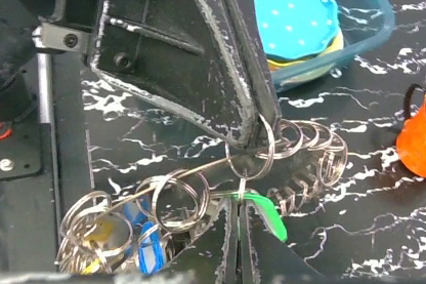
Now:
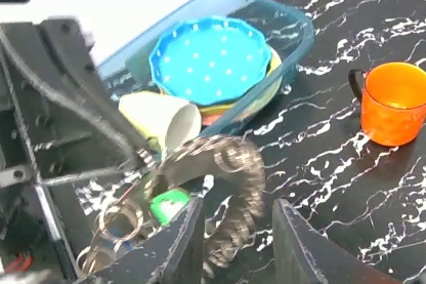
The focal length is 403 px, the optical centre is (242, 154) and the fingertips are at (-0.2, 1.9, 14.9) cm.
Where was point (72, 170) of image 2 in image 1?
[143, 78]
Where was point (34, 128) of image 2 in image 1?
out of view
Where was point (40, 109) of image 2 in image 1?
out of view
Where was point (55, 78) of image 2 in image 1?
out of view
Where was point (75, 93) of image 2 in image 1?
out of view
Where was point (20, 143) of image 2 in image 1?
out of view
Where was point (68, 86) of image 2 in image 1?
out of view
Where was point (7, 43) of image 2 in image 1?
out of view
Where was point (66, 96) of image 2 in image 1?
out of view
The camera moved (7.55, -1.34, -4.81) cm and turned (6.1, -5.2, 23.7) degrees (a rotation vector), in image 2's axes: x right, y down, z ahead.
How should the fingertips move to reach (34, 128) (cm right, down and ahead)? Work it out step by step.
Same point in image 1: out of view, so can't triangulate
Estimated depth ≈ 23.9 cm
Right of the camera ≈ -12.5 cm
Down from the camera ≈ -1.5 cm
Offset = (right, down, depth) − fingertips = (-12.5, -1.5, 23.9) − (-0.2, 1.9, 14.9) = (-12.3, -3.4, 9.0) cm
Would the fingertips close on that exact spot? no
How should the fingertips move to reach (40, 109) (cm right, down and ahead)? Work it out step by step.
Same point in image 1: out of view, so can't triangulate
Estimated depth ≈ 24.3 cm
Right of the camera = (x − centre x) × depth / focal length = (40 − 242) × 24.3 / 403 = -12.2 cm
Down from the camera = (y − centre y) × depth / focal length = (109 − 154) × 24.3 / 403 = -2.7 cm
Offset = (right, down, depth) − fingertips = (-12.2, -2.7, 24.3) − (-0.2, 1.9, 14.9) = (-12.0, -4.6, 9.4) cm
Would the fingertips close on that exact spot? no
